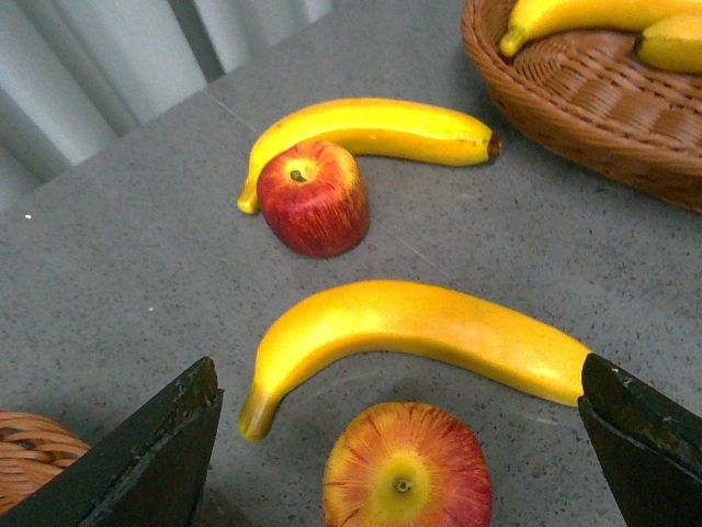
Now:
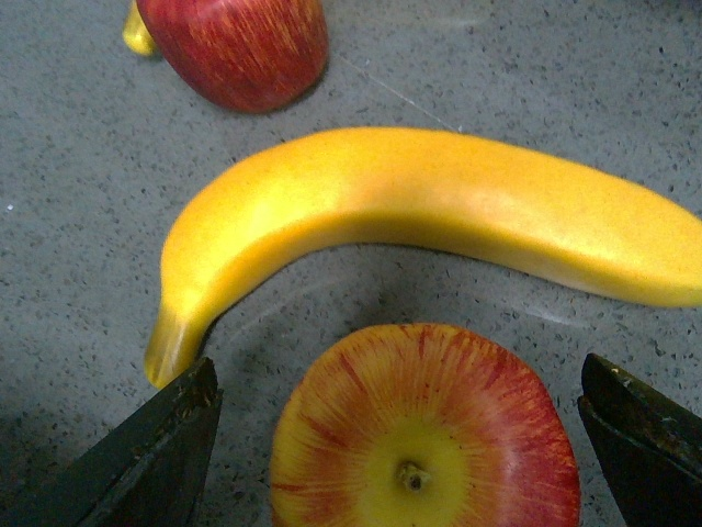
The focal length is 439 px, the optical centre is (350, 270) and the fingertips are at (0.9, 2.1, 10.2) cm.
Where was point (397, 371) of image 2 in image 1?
[396, 425]
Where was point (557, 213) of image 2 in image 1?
[503, 342]
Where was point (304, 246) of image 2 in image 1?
[346, 350]
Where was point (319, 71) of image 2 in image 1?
[362, 234]
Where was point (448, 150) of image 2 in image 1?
[438, 299]
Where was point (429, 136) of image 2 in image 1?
[428, 289]
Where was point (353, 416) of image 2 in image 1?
[372, 447]
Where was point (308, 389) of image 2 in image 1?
[349, 432]
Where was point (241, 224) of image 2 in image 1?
[310, 335]
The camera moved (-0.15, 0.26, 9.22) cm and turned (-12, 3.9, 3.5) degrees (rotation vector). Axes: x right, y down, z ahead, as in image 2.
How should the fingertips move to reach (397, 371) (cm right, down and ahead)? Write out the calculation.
Match in image 1: (396, 425)
Lens distortion: small
Without the rotation = (396, 425) rotated by (12, -3.9, -3.5) degrees = (371, 325)
Disparity in y = 325 − 371 = -46 px
Pixels from centre = 325 − 270 = 55 px
Depth = (focal length × move down − pixels from centre × move ahead) / disparity = (439 × 0.26 − 55 × 9.22) / (-46) = (114.14 − 507.1) / (-46) = -392.96 / (-46) = 8.5 cm
Right of the camera = (x − centre x) × depth / focal length = (397 − 350) × 8.5 / 439 = 0.9 cm
Down from the camera = (y − centre y) × depth / focal length = (371 − 270) × 8.5 / 439 = 2.0 cm
From the fingertips = (right, down, depth) − fingertips = (0.9, 2.0, 8.5) − (0.9, 2.1, 10.2) = (0.0, -0.1, -1.7) cm
Between the fingers? yes
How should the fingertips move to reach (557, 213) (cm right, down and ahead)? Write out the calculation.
Match in image 1: (503, 342)
Lens distortion: small
Without the rotation = (503, 342) rotated by (12, -3.9, -3.5) degrees = (470, 241)
Disparity in x = 470 − 557 = -87 px
Pixels from centre = 470 − 350 = 120 px
Depth = (focal length × move right − pixels from centre × move ahead) / disparity = (439 × (-0.15) − 120 × 9.22) / (-87) = (-65.85 − 1106.4) / (-87) = -1172.25 / (-87) = 13.5 cm
Right of the camera = (x − centre x) × depth / focal length = (557 − 350) × 13.5 / 439 = 6.4 cm
Down from the camera = (y − centre y) × depth / focal length = (213 − 270) × 13.5 / 439 = -1.8 cm
From the fingertips = (right, down, depth) − fingertips = (6.4, -1.8, 13.5) − (0.9, 2.1, 10.2) = (5.5, -3.9, 3.3) cm
Between the fingers? no
